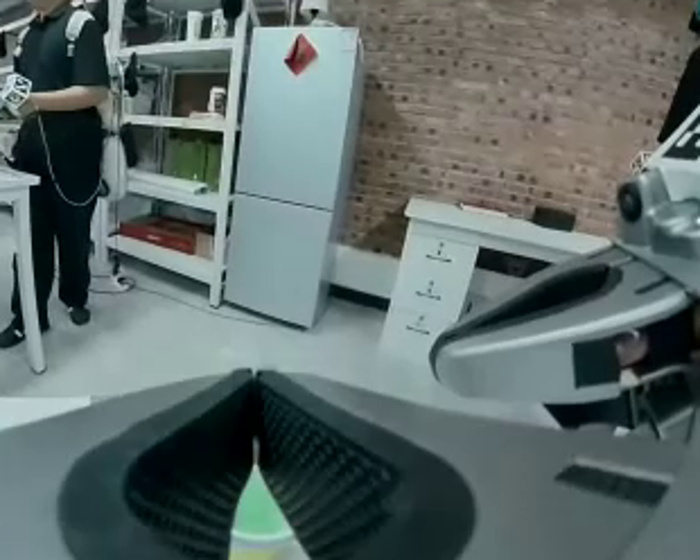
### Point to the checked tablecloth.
This image doesn't seem to have a checked tablecloth in it.

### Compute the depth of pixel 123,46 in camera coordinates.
1.6 metres, roughly.

